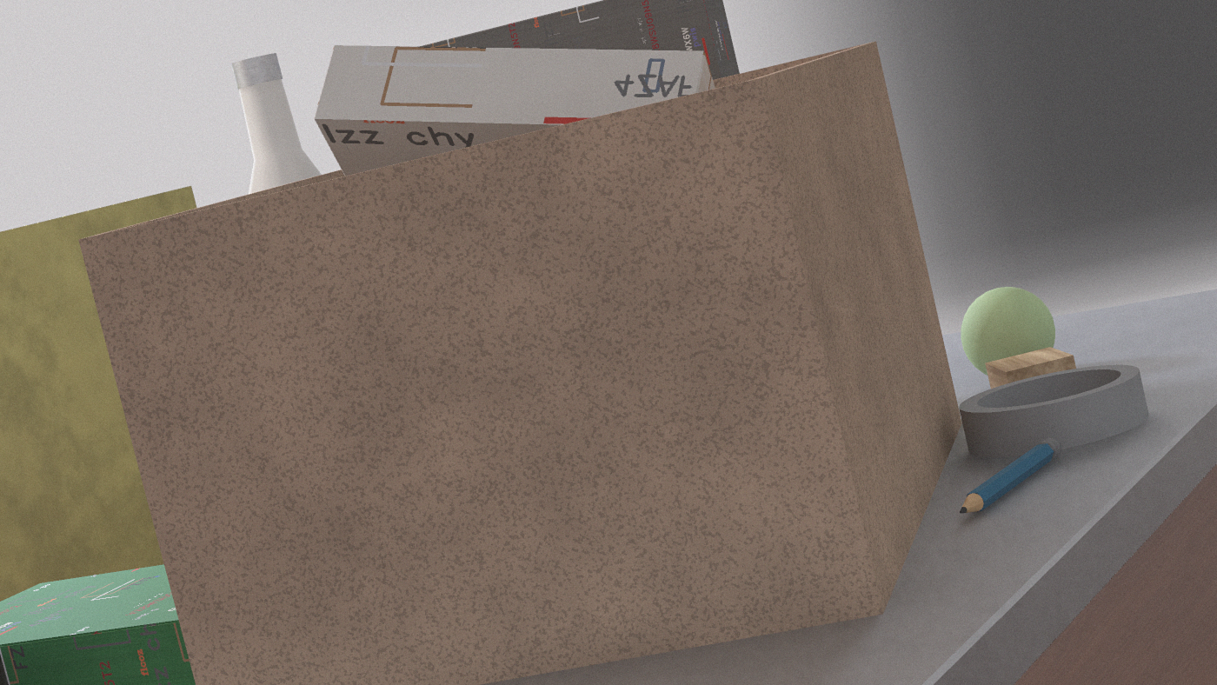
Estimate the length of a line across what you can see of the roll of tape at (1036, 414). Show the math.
True size ≈ 9.3 cm
Edge pixels: (964, 430), (1143, 392)
Apparent size = sqrt((1143 - 964)^2 + (430 - 392)^2) = 183 px
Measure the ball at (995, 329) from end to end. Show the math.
True size ≈ 5.5 cm
Edge pixels: (962, 343), (1047, 308)
Apparent size = sqrt((1047 - 962)^2 + (343 - 308)^2) = 92 px
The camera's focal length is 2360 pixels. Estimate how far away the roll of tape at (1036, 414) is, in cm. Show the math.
Distance = focal length * true size / apparent size = 2360 * 9.3 / 183 = 119.9 cm
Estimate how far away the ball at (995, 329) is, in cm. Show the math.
Distance = focal length * true size / apparent size = 2360 * 5.5 / 92 = 141.1 cm
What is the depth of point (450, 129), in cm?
102.9
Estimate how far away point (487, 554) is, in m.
0.983
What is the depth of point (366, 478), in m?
0.989
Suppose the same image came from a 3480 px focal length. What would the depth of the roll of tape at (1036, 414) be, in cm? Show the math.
Distance = focal length * true size / apparent size = 3480 * 9.3 / 183 = 176.9 cm
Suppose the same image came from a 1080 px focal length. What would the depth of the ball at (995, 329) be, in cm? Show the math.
Distance = focal length * true size / apparent size = 1080 * 5.5 / 92 = 64.6 cm
